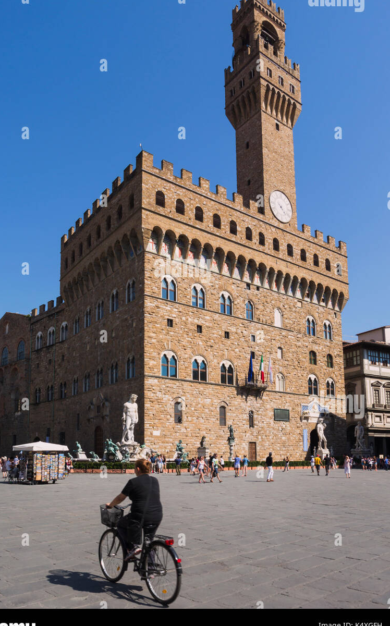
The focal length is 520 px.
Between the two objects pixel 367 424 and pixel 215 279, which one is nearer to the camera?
pixel 215 279

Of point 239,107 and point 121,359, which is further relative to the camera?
point 239,107

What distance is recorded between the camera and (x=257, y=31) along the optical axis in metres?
42.5

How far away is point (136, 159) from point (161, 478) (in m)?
19.4

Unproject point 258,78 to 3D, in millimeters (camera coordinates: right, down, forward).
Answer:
(5108, -18760, 41049)

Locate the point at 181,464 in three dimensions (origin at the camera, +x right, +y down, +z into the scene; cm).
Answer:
(-75, 845, 2944)

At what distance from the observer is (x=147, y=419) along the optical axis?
2946 cm

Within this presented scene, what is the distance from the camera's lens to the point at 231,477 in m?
27.2

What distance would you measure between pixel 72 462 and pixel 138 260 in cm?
1268

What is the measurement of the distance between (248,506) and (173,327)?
61.8 ft

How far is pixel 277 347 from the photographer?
39.2 metres

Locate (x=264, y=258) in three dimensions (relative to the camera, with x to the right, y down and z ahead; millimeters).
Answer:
(5184, -4052, 38792)

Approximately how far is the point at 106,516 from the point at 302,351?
1418 inches

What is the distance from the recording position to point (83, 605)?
5.45 meters

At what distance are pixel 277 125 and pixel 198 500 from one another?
1385 inches

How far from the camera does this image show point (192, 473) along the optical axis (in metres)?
28.6

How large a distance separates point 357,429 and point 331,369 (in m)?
5.31

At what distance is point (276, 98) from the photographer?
42.6 meters

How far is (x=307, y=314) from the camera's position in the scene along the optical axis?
1683 inches

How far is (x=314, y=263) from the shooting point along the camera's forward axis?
4388 centimetres
